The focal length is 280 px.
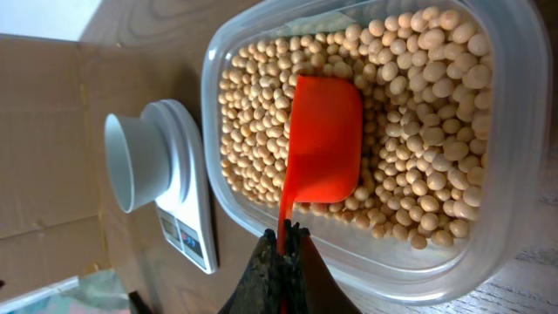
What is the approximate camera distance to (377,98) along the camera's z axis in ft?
0.413

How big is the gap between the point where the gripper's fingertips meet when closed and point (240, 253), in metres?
0.238

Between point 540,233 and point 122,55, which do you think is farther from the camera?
point 122,55

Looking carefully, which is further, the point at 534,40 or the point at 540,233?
the point at 540,233

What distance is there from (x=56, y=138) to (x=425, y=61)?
1121 millimetres

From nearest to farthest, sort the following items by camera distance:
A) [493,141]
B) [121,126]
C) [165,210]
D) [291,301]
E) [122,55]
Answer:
[291,301] < [493,141] < [121,126] < [165,210] < [122,55]

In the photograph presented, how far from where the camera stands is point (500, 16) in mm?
73

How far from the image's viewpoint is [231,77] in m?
0.170

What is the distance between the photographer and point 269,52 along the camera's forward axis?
0.494 feet

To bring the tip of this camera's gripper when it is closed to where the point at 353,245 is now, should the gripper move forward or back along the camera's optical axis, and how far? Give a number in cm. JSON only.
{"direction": "forward", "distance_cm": 2.9}

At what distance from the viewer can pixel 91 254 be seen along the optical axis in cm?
101.0

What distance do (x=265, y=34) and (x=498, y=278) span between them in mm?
167

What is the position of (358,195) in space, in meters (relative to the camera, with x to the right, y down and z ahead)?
(0.039, 0.019, 0.134)

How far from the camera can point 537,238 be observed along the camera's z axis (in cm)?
12.3

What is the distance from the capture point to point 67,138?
93.3 centimetres

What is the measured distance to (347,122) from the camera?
12.0cm

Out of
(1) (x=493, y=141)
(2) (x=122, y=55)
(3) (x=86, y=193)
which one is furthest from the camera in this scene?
(3) (x=86, y=193)

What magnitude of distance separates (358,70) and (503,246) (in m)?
0.085

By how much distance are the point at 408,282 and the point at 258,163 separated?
99mm

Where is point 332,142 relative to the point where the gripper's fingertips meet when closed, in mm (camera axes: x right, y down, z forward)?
(24, -40, 23)

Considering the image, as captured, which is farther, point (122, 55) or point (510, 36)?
point (122, 55)

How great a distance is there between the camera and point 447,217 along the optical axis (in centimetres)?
10.7

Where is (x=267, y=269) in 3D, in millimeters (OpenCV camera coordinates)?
(-2, 30, 75)

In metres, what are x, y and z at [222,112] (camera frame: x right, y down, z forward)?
(-0.034, -0.028, 0.179)

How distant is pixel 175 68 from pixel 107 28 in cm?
36.1

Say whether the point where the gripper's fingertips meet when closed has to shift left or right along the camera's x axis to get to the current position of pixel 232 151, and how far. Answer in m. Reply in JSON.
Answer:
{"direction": "left", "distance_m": 0.028}

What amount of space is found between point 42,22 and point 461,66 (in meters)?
0.994
